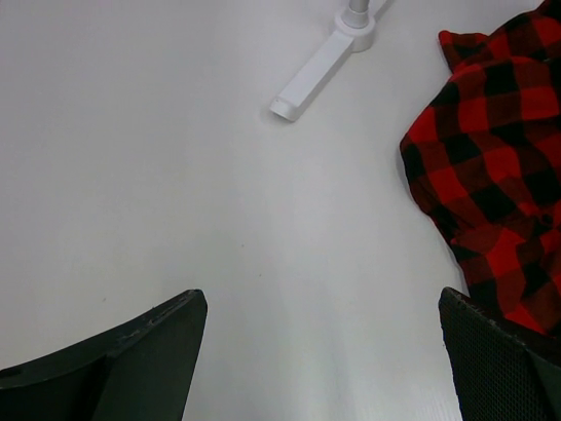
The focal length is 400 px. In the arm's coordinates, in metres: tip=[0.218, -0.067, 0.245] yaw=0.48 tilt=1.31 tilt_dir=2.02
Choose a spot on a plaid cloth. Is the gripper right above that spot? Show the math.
Plaid cloth: at (521, 156)
Where the gripper would land: (292, 379)
Offset right in the image ~ 0.269 m
Offset up in the image ~ 0.261 m
Image right, in the arm's axes = (cos(yaw), sin(yaw)) = (cos(0.48), sin(0.48)) = (0.887, 0.462)
Image up, in the arm's axes = (-sin(yaw), cos(yaw)) = (-0.462, 0.887)
Move = offset right * image right + offset up * image up = 0.269 * (0.887, 0.462) + 0.261 * (-0.462, 0.887) = (0.118, 0.356) m
New position = tip + move = (0.218, -0.067) + (0.118, 0.356) = (0.336, 0.289) m
Length of the move = sqrt(0.118**2 + 0.356**2) = 0.375 m
Lined up (within 0.02 m)? 0.375 >= 0.02, so no
